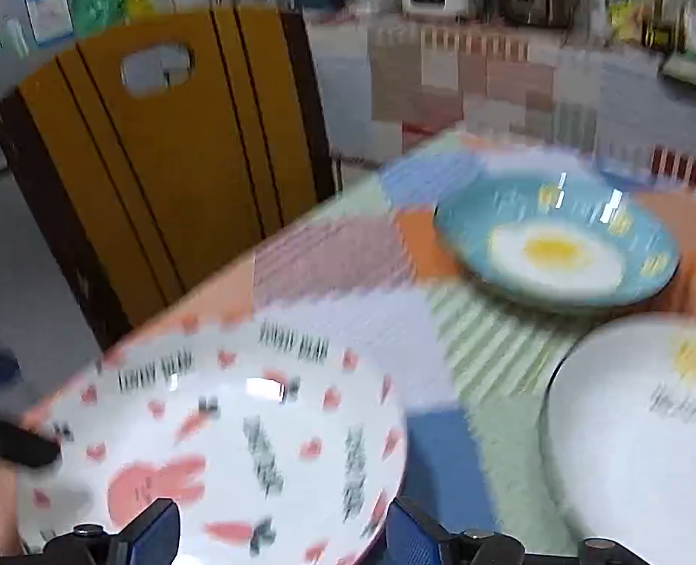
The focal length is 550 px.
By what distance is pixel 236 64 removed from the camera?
648mm

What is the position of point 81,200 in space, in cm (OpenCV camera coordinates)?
(-27.2, -9.4, 52.7)

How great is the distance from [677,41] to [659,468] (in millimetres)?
1502

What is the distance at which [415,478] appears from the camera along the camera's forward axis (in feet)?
0.891

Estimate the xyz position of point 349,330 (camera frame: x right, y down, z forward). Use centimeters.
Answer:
(0.1, 3.3, 37.7)

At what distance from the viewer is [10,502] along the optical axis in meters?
0.260

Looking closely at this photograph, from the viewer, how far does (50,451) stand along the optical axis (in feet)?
0.635

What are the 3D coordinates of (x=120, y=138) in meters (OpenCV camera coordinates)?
(-0.243, -0.168, 0.564)

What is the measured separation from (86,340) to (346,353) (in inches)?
52.72

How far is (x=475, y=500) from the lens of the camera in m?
0.257

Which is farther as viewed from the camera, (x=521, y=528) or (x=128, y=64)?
(x=128, y=64)

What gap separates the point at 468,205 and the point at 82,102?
401 mm

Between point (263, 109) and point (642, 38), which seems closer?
point (263, 109)

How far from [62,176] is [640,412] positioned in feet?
1.777

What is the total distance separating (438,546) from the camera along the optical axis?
0.098 m

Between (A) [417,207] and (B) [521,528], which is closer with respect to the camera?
(B) [521,528]

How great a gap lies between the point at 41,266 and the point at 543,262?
1.234 meters

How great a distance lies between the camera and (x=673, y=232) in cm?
47.4

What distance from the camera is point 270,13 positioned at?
25.70 inches

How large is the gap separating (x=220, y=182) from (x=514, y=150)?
360 millimetres

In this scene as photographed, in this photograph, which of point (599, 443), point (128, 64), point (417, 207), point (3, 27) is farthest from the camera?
point (3, 27)

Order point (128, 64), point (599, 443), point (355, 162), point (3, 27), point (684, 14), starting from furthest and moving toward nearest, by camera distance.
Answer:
1. point (355, 162)
2. point (684, 14)
3. point (3, 27)
4. point (128, 64)
5. point (599, 443)

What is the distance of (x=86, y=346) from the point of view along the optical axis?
1.431 metres
